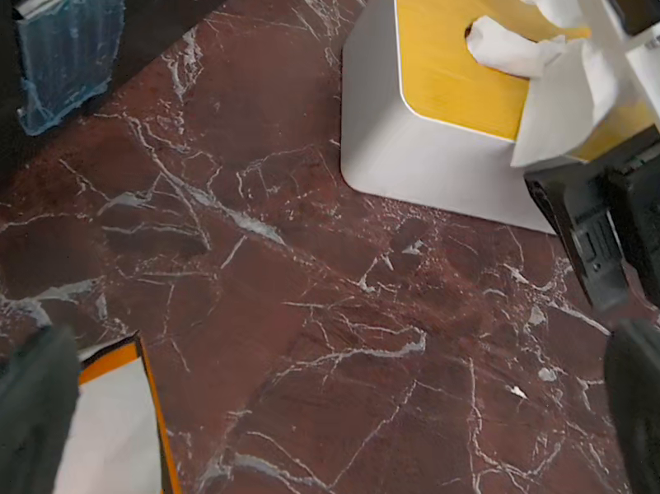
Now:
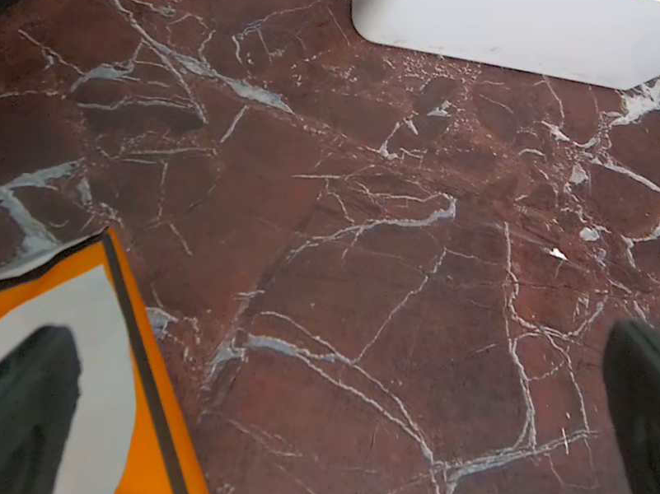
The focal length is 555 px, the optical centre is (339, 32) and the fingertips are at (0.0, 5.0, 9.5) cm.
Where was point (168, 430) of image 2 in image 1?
out of view
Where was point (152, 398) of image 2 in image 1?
[165, 485]
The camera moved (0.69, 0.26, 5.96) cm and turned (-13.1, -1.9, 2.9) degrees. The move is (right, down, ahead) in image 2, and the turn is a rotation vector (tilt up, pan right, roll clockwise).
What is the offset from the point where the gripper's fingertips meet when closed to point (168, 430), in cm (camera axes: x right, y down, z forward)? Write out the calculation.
Same point in image 1: out of view, so can't triangulate
Depth by eye ≈ 15.4 cm
Right of the camera ≈ -4.7 cm
Down from the camera ≈ 10.4 cm
From the fingertips = (right, down, depth) − fingertips = (-4.7, 10.4, 15.4) − (0.0, 5.0, 9.5) = (-4.7, 5.4, 5.9) cm
Would the fingertips close on that exact spot? no
